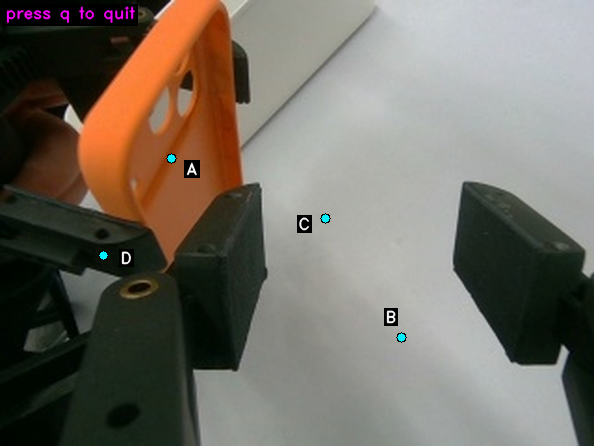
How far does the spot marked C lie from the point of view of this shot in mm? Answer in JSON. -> {"value_mm": 296}
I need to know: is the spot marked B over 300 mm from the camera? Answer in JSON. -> {"value": false}
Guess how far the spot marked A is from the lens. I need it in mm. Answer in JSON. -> {"value_mm": 147}
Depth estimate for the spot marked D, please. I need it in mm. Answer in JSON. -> {"value_mm": 109}
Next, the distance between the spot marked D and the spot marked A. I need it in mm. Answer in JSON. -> {"value_mm": 50}
